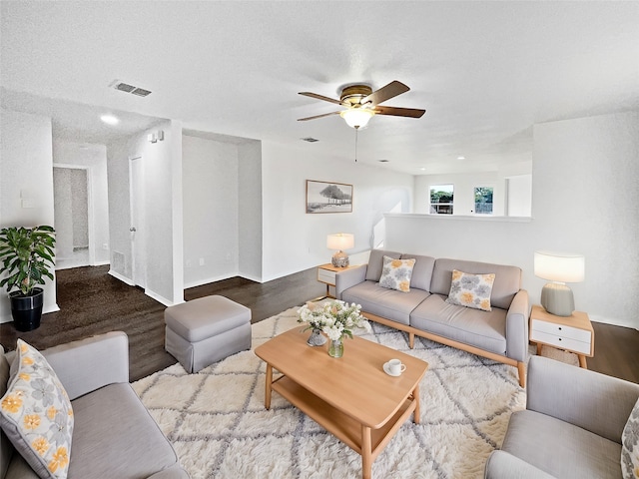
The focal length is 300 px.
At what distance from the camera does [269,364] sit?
1.99 metres

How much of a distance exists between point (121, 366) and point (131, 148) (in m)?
4.23

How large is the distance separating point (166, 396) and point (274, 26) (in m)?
2.61

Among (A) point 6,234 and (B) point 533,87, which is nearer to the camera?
(B) point 533,87

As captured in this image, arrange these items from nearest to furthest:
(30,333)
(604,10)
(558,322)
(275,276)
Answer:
(604,10)
(558,322)
(30,333)
(275,276)

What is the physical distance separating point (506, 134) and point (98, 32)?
4.97m

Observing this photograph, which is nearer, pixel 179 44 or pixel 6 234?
pixel 179 44

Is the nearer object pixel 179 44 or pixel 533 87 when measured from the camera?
pixel 179 44

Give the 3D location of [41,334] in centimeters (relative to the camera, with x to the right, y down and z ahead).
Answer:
(-297, 102, 316)

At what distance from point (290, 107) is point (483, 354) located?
10.1 ft

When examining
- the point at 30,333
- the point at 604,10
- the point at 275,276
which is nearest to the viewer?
the point at 604,10

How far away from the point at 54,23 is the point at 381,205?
778 centimetres

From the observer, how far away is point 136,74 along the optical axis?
7.95 feet

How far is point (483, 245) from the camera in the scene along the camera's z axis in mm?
4012

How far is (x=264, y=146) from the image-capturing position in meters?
5.03

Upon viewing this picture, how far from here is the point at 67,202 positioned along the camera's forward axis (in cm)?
620

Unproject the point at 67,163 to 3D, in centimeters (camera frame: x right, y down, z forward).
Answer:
(-507, -154, 594)

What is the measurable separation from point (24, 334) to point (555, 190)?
635 centimetres

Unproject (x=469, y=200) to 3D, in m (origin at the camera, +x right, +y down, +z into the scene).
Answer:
(5.00, -1.31, 9.84)

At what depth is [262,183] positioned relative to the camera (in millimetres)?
5059

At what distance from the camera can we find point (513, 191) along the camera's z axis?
8.40m

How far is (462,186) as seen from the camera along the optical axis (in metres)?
9.90

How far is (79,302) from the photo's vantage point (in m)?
4.16
